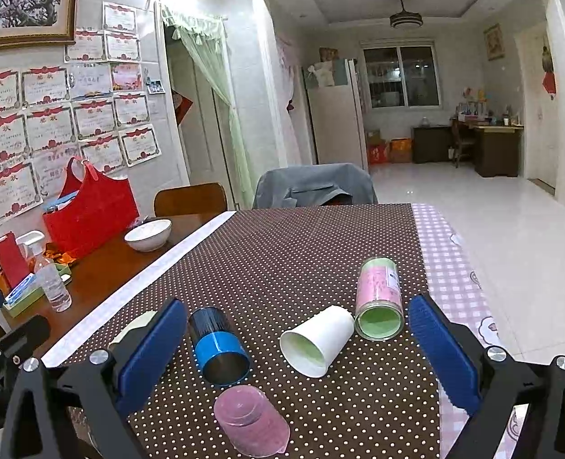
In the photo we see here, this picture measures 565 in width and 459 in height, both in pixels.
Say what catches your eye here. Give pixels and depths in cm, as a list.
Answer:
- pink translucent cup (251,422): 21.3 cm
- dotted tablecloth (296,252): 65.6 cm
- white paper cup (318,341): 30.2 cm

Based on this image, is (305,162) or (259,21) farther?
(305,162)

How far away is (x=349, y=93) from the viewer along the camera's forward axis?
136.38 inches

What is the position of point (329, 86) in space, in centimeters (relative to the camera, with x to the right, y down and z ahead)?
(63.6, -199.6, 350.0)

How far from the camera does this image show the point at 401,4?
2819mm

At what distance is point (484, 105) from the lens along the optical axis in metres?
3.61

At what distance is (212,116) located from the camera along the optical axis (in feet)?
7.96

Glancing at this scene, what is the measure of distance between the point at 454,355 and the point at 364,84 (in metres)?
5.23

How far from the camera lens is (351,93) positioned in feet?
11.32

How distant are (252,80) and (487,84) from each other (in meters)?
4.05

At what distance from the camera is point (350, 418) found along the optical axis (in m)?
0.26

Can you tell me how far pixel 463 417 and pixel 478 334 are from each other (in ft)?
0.46

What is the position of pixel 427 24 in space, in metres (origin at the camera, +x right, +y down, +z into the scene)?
(2.473, -3.568, 3.390)

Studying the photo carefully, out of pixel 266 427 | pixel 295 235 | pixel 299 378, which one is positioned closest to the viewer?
pixel 266 427

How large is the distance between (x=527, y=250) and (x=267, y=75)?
262.5 centimetres

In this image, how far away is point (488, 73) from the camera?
3.16 metres

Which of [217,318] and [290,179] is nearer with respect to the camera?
[217,318]

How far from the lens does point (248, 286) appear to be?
1.809 ft
